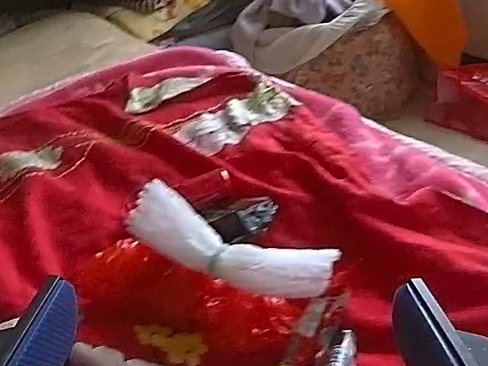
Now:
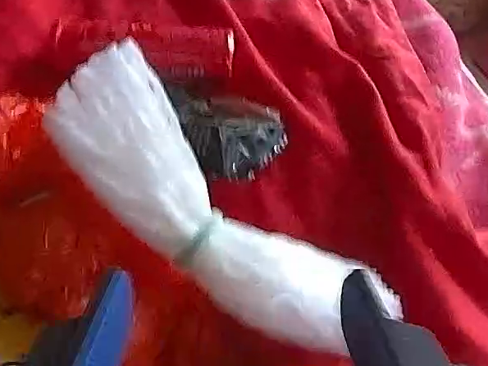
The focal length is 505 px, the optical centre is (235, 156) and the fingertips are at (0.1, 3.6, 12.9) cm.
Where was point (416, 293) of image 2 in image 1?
[375, 240]
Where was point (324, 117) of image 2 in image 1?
[291, 188]
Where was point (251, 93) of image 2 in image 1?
[247, 194]
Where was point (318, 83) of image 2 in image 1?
[280, 173]
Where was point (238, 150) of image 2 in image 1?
[252, 220]
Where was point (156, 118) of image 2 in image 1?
[176, 206]
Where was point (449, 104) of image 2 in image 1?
[363, 148]
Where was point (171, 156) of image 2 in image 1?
[191, 222]
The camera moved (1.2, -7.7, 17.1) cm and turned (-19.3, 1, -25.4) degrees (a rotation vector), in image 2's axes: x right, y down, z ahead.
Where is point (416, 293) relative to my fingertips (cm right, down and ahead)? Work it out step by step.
Match in image 1: (375, 240)
Lens distortion: large, but it has little effect on this depth
Corrected for the turn = (375, 240) rotated by (19.3, -1, 25.4) degrees = (352, 123)
Shift in y = 123 - 293 = -170 px
Pixels from centre = 123 - 156 = -33 px
Depth = (focal length * move down - pixels from centre * move ahead) / shift = (505 * (-7.7) - (-33) * 17.1) / (-170) = (-3888.5 - (-564.3)) / (-170) = -3324.2 / (-170) = 19.6 cm
Right of the camera: about 7.6 cm
Down from the camera: about 5.7 cm
From the fingertips = (right, down, depth) - fingertips = (7.6, 5.7, 19.6) - (0.1, 3.6, 12.9) = (7.5, 2.1, 6.7) cm
Between the fingers? no
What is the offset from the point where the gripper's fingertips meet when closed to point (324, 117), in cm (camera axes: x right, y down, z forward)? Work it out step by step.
Match in image 1: (291, 188)
Lens distortion: small
Corrected for the turn = (291, 188) rotated by (19.3, -1, 25.4) degrees = (302, 40)
Shift in y = 40 - 117 = -77 px
Pixels from centre = 40 - 156 = -116 px
Depth = (focal length * move down - pixels from centre * move ahead) / shift = (505 * (-7.7) - (-116) * 17.1) / (-77) = (-3888.5 - (-1983.6)) / (-77) = -1904.9 / (-77) = 24.7 cm
Right of the camera = (x - centre x) * depth / focal length = (324 - 235) * 24.7 / 505 = 4.4 cm
Down from the camera = (y - centre y) * depth / focal length = (117 - 156) * 24.7 / 505 = -1.9 cm
From the fingertips = (right, down, depth) - fingertips = (4.4, -1.9, 24.7) - (0.1, 3.6, 12.9) = (4.3, -5.5, 11.8) cm
Between the fingers? no
